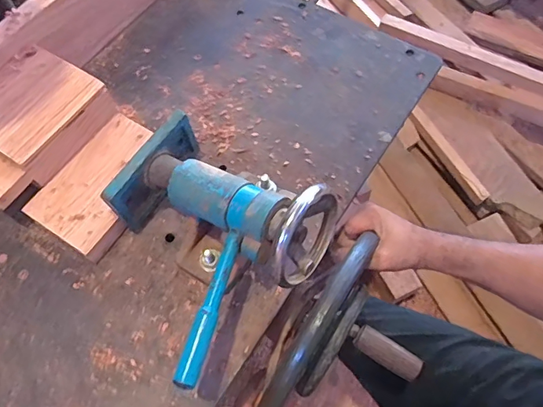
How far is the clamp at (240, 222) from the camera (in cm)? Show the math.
Edge pixels: (336, 213), (173, 377)
Actual size: about 22.5 cm
Size in the image = sqrt((336 - 173)^2 + (377 - 213)^2) = 231 px
Focal length: about 450 px
Depth = focal length * actual size / size in the image = 450 * 22.5 / 231 = 43.8 cm
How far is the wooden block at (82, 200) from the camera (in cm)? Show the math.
Edge pixels: (148, 129), (58, 238)
Actual size: about 16.2 cm
Size in the image = sqrt((148 - 58)^2 + (238 - 129)^2) = 141 px
Depth = focal length * actual size / size in the image = 450 * 16.2 / 141 = 51.7 cm
